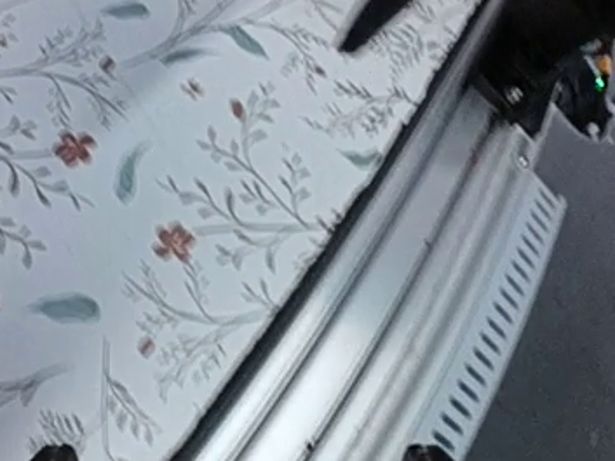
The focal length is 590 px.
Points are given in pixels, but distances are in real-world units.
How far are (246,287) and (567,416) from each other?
23.6 centimetres

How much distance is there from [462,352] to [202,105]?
196 mm

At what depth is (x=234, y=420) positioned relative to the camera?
0.257 meters

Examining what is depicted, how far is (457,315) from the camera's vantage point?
33.1cm

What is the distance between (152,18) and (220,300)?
0.492 feet

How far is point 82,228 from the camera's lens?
9.69 inches

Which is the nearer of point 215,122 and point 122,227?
point 122,227

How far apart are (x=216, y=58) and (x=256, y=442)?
0.638 ft

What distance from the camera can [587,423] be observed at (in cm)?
36.5

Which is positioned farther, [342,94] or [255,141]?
[342,94]

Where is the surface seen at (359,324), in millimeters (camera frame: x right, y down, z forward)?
(27, 48, 300)

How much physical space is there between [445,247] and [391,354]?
7.4 cm

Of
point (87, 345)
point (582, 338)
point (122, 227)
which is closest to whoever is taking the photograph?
point (87, 345)

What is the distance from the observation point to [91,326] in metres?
0.238

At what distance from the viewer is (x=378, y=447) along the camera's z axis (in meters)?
0.286

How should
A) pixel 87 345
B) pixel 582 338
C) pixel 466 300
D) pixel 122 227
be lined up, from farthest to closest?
pixel 582 338 → pixel 466 300 → pixel 122 227 → pixel 87 345

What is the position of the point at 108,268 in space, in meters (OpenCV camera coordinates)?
(-0.086, 0.018, 0.248)

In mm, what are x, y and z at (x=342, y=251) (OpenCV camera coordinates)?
(18, 11, 307)

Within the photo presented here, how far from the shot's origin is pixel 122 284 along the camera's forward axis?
0.249 m

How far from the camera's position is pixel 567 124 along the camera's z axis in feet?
1.422

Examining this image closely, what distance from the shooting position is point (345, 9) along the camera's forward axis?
13.98 inches

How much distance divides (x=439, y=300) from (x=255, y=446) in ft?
0.436
